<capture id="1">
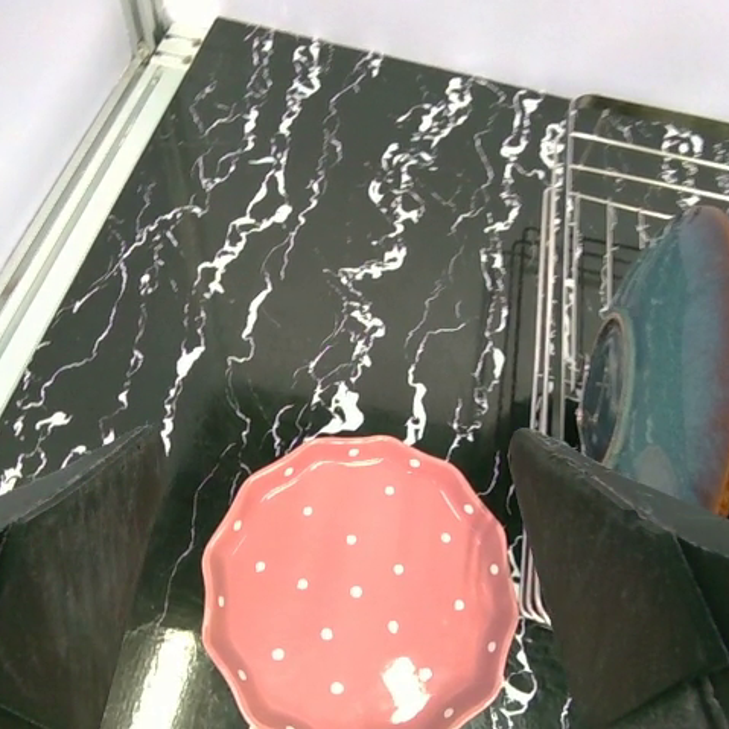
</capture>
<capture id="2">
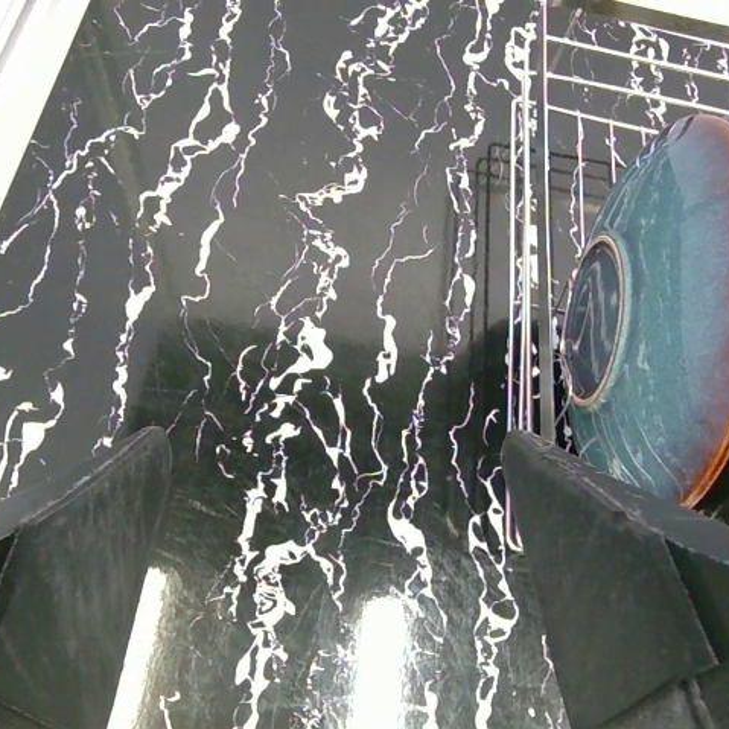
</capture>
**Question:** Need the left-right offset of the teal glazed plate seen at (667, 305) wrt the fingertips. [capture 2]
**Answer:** 13.7 cm to the right.

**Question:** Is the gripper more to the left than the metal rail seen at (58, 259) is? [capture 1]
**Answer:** No.

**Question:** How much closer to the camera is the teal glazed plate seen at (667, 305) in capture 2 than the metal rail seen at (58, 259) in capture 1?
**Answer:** 24.1 cm.

